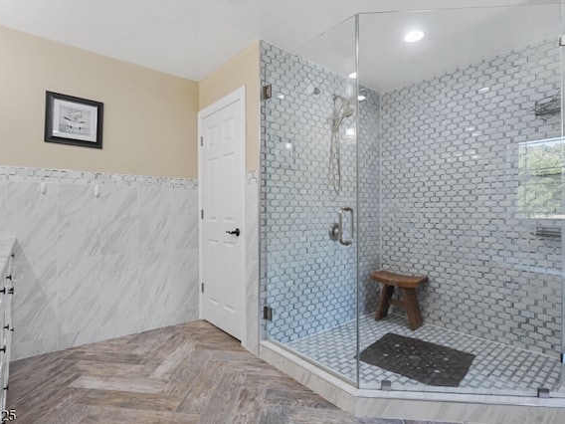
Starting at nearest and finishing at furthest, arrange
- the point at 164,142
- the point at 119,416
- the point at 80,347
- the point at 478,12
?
the point at 119,416
the point at 478,12
the point at 80,347
the point at 164,142

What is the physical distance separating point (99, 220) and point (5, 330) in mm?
1238

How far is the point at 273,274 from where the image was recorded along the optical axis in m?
2.56

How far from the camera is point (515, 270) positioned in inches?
95.9

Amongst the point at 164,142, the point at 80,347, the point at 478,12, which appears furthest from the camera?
the point at 164,142

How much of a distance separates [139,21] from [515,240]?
3.25 meters

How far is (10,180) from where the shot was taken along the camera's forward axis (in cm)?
229

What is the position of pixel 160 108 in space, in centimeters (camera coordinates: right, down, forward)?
(-117, -99, 300)

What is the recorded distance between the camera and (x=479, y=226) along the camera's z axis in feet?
8.59

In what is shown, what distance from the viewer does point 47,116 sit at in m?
2.43

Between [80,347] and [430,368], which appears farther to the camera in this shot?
[80,347]

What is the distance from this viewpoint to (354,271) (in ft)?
8.68

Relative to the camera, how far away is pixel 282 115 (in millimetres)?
2594

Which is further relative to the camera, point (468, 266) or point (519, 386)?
point (468, 266)

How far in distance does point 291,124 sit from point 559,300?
2263 mm

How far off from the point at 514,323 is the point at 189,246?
2.87 m

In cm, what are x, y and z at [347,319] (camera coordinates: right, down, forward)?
(57, 95, 277)

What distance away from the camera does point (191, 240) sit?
3.18m

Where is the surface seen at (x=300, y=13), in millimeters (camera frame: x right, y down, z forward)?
(127, -1366, 2159)

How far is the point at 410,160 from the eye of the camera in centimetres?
294

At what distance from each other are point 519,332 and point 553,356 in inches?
13.6

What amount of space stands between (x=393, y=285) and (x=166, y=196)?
2.28 m
